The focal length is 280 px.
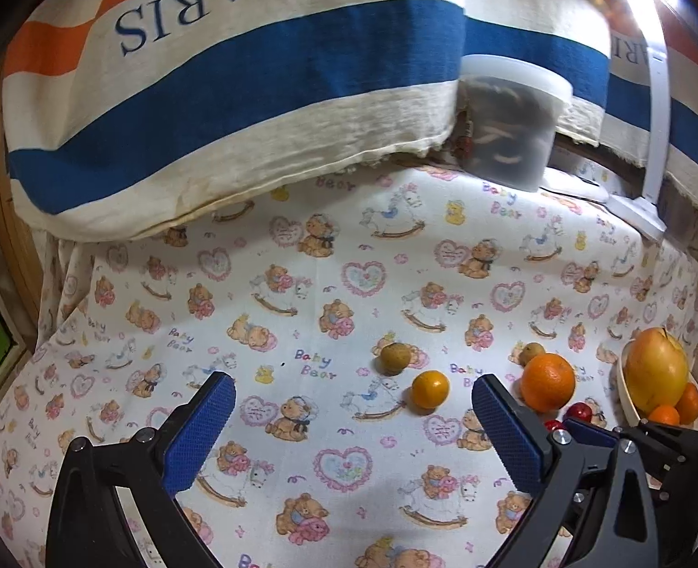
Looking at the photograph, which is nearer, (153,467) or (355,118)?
(153,467)

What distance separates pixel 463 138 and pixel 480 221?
8.2 centimetres

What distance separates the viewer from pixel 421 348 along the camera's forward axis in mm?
235

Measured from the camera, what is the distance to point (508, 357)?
0.23 m

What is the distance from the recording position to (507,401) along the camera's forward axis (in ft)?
0.26

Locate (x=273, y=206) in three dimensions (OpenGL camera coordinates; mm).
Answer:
(-58, 60, -205)

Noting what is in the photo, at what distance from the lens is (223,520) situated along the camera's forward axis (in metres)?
0.11

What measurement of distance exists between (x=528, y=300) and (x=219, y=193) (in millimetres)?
266

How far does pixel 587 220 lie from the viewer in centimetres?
18.2

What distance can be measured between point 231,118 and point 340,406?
203mm

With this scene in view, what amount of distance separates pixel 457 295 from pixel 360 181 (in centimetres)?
12.4

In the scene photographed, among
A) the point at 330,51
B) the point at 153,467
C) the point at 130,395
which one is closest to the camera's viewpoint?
the point at 153,467

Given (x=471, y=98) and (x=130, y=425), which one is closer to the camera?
(x=130, y=425)

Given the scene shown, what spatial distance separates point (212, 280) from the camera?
0.23 meters

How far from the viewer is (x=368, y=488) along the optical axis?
0.14 metres

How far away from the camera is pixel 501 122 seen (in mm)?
169

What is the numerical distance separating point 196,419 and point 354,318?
17.7cm

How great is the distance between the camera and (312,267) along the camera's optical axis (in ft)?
0.75

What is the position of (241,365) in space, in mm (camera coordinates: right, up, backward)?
(-88, -66, -213)

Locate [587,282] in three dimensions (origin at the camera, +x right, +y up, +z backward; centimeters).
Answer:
(24.0, 0.4, -20.9)

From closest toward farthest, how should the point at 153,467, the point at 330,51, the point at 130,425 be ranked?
the point at 153,467 → the point at 330,51 → the point at 130,425

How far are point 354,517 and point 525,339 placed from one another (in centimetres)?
22.1

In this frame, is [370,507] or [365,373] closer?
[370,507]
